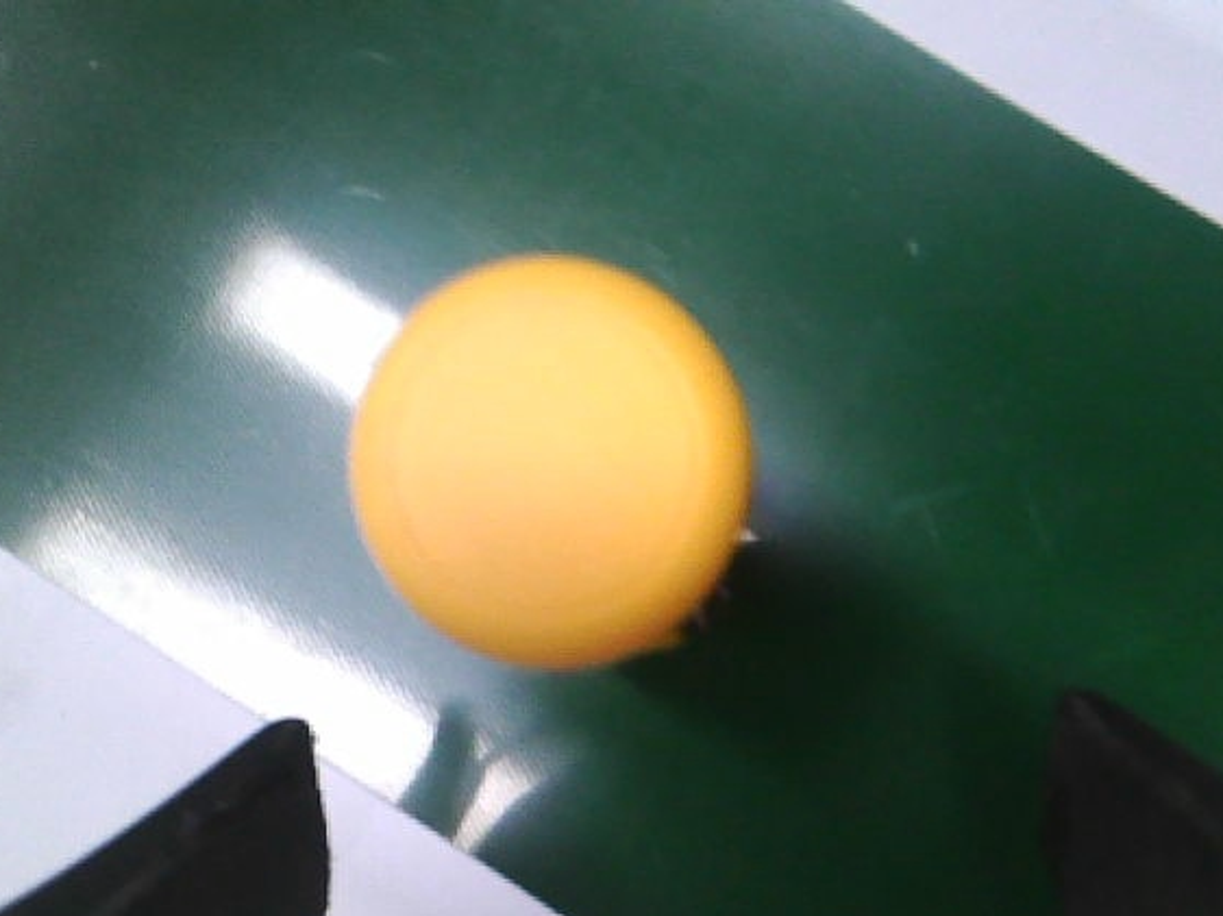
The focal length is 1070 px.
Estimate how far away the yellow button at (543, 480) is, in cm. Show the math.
Real size ≈ 3.2 cm
Opposite edges: (445, 632), (664, 294)
Size in pixels = sqrt((664 - 445)^2 + (632 - 294)^2) = 403 px
Distance = focal length * real size / size in pixels = 1070 * 3.2 / 403 = 8.5 cm
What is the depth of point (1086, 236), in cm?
17.6
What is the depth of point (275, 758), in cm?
10.2
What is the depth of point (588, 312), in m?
0.084
